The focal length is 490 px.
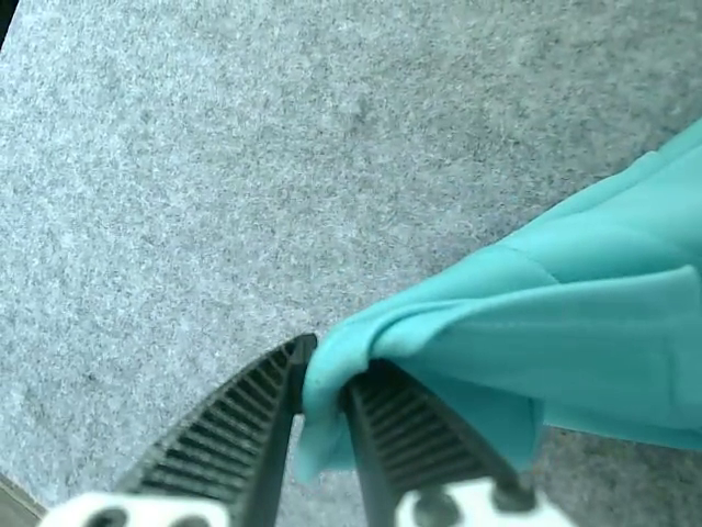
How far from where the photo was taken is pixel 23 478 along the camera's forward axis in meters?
0.276

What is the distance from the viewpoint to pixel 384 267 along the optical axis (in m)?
0.222

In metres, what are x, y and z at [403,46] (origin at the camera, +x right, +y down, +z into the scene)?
(0.025, -0.099, 0.227)

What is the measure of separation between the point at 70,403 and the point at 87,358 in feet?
0.087

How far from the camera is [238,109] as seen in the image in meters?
0.254

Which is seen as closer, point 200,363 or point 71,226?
point 200,363

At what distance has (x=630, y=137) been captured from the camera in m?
0.194

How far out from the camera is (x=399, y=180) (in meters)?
0.223

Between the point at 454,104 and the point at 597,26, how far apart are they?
6.2 centimetres

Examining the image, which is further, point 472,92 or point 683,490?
point 472,92

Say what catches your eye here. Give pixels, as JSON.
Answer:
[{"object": "cloth", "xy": [570, 318]}]

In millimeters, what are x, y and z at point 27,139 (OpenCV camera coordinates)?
(-194, -75, 300)

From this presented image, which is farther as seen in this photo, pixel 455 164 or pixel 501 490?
pixel 455 164

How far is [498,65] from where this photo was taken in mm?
212

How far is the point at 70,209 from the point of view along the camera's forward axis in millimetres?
284

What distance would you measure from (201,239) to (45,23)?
0.599ft

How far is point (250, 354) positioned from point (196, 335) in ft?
0.105

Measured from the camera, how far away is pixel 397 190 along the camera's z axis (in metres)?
0.223
